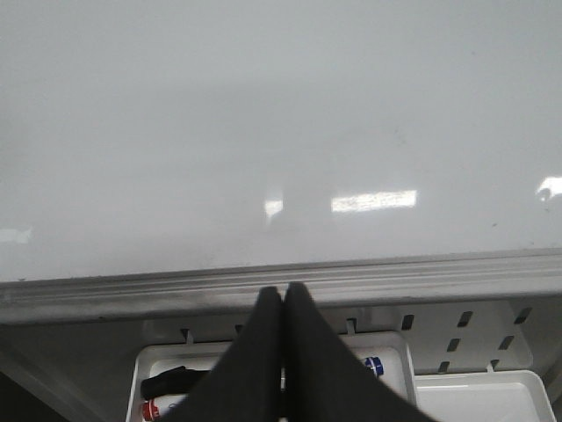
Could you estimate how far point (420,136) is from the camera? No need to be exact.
That's 18 cm.
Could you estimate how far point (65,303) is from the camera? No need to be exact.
That's 19 cm.
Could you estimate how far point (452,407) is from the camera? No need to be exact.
That's 37 cm.
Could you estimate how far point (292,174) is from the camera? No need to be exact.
That's 19 cm.
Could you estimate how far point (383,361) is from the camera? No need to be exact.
That's 31 cm.
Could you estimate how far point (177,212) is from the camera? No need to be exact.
That's 19 cm.
